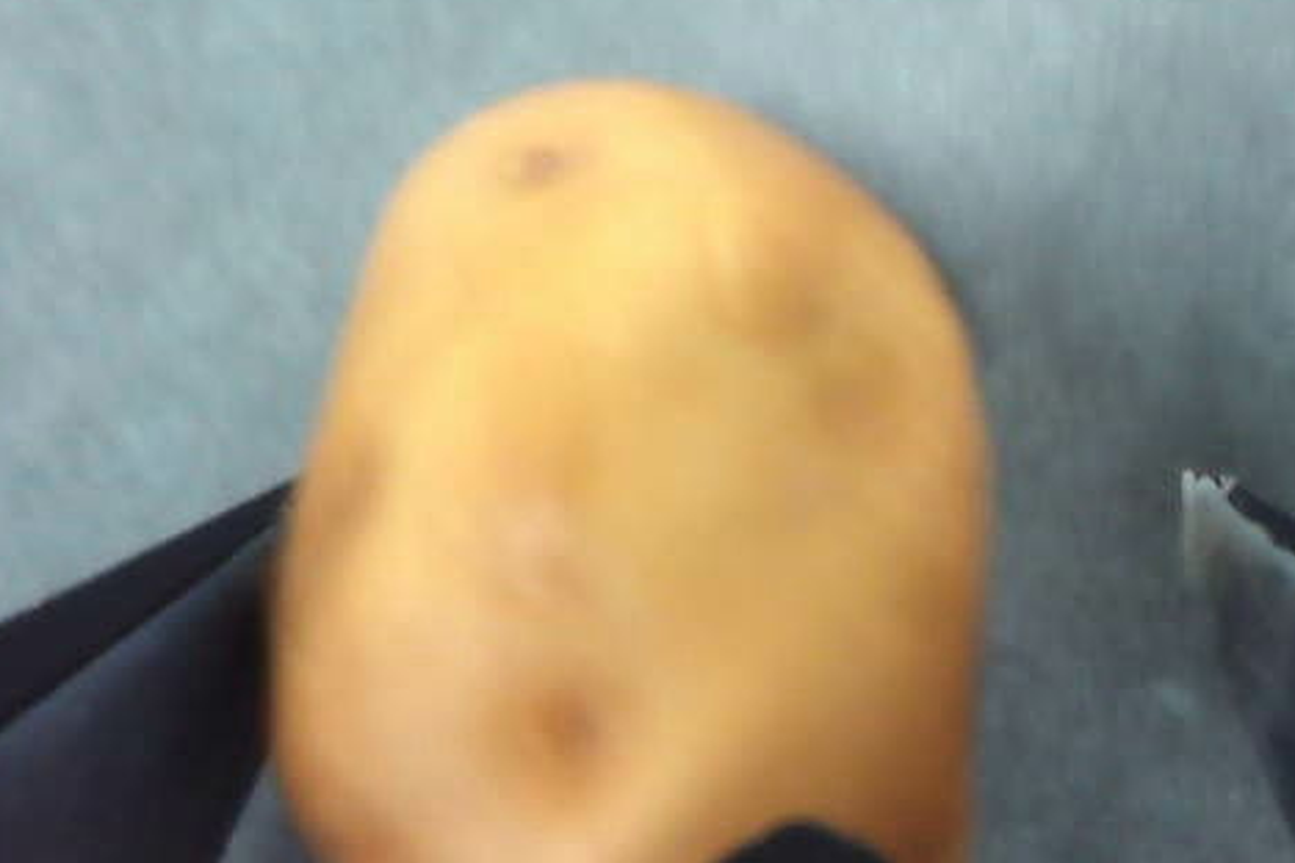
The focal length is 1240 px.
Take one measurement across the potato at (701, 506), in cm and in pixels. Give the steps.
Real size ≈ 6.2 cm
Edge pixels: (291, 506), (986, 506)
Apparent size = 986 − 291 = 695 px
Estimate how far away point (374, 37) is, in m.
0.17
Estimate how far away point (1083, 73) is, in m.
0.17
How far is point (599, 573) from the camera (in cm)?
8.5
